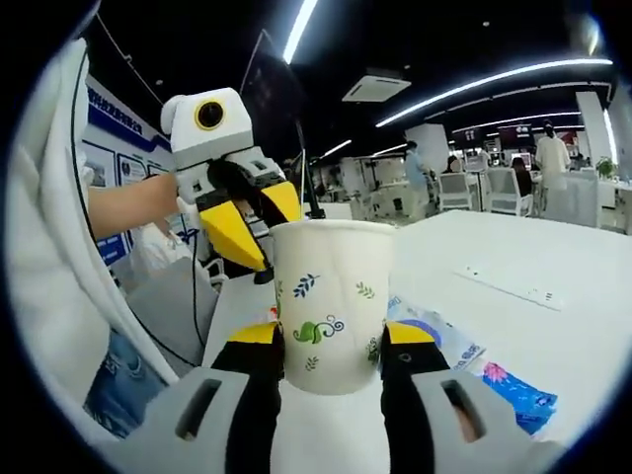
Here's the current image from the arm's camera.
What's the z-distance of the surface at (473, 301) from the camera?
About 0.300 m.
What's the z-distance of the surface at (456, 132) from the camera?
About 2.821 m.
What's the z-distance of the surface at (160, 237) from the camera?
About 0.654 m.
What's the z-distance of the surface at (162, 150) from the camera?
About 2.451 m.
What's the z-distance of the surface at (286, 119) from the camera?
About 0.663 m.
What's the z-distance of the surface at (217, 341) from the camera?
About 0.340 m.
